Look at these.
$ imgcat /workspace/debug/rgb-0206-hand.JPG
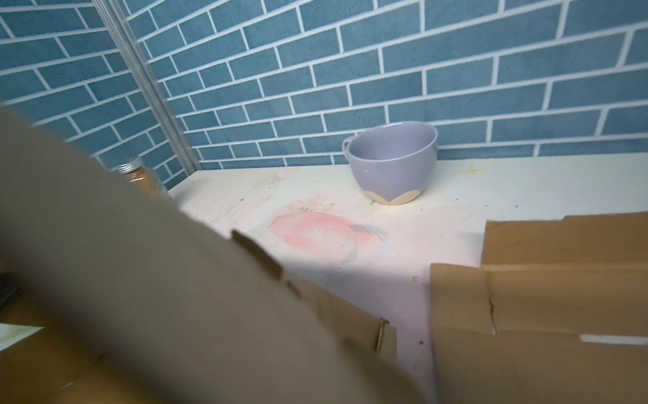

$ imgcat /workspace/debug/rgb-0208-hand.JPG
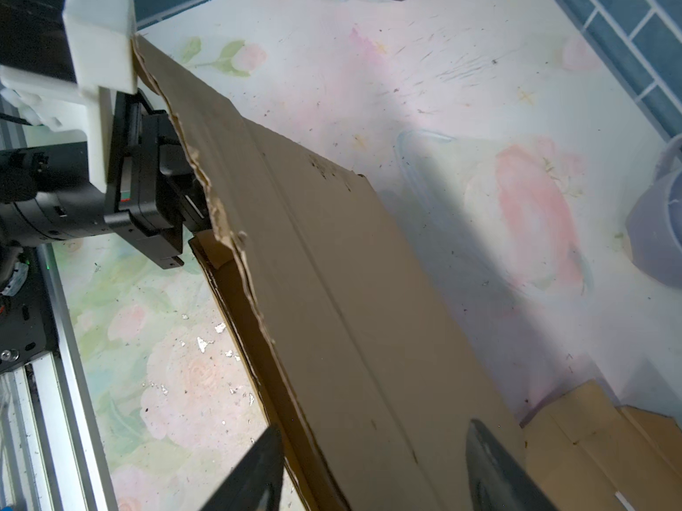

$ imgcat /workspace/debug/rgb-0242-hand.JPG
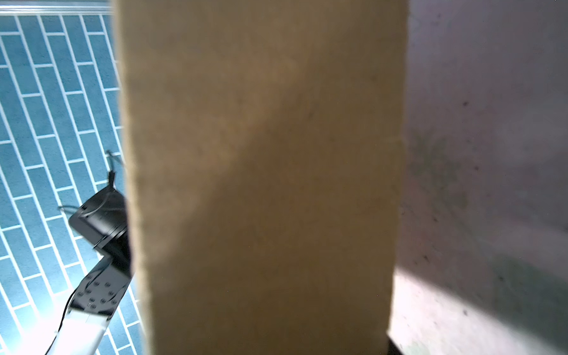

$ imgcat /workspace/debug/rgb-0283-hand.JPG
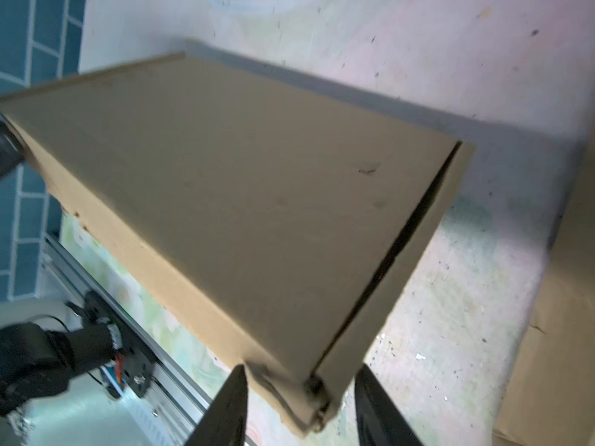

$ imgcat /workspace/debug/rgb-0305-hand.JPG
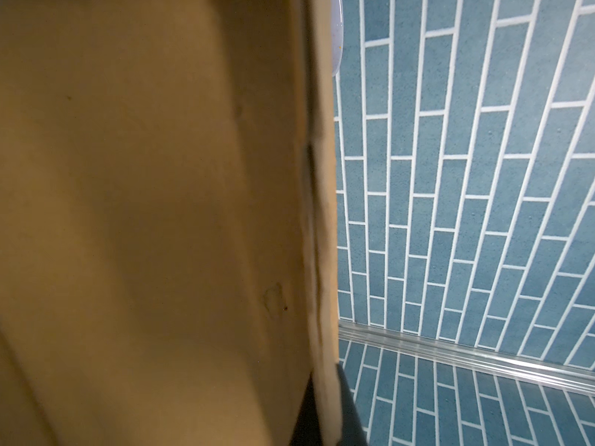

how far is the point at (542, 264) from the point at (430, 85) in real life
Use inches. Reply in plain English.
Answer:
It's about 13.7 inches.
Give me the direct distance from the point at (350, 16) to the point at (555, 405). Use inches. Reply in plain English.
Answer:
Roughly 29.9 inches.
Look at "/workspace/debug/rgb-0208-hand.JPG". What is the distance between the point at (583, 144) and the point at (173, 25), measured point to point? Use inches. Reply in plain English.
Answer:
It's about 22.2 inches.
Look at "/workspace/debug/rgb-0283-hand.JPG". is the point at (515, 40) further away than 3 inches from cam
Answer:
yes
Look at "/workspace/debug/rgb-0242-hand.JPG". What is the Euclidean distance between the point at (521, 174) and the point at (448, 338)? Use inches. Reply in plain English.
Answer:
Close to 3.2 inches.
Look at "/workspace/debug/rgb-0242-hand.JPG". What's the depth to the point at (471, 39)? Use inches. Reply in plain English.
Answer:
The camera is 2.9 inches from the point at (471, 39).
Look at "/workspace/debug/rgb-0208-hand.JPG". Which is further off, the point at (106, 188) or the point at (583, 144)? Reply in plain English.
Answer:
The point at (583, 144) is the farther one.
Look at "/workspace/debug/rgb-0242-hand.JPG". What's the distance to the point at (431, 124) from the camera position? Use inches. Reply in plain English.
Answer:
About 3.5 inches.
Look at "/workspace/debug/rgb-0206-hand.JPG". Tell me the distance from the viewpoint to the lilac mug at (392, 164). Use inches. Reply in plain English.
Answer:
Somewhere near 12.3 inches.
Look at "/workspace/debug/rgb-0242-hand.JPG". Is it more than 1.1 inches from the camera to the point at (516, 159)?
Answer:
yes
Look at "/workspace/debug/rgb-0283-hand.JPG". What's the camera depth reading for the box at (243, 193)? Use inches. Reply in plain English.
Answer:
4.6 inches.
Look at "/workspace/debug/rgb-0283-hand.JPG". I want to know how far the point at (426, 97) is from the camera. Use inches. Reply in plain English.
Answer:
Approximately 7.5 inches.
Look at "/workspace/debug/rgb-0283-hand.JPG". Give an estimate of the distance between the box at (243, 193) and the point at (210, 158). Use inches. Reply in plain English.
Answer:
I get 1.3 inches.
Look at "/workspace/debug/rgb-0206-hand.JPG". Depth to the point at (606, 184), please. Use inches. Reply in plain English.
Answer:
12.3 inches or so.
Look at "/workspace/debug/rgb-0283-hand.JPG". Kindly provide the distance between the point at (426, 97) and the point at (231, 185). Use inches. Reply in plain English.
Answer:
I'd say 6.4 inches.
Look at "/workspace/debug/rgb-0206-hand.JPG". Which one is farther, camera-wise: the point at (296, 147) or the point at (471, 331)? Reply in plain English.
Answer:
I'd go with the point at (296, 147).
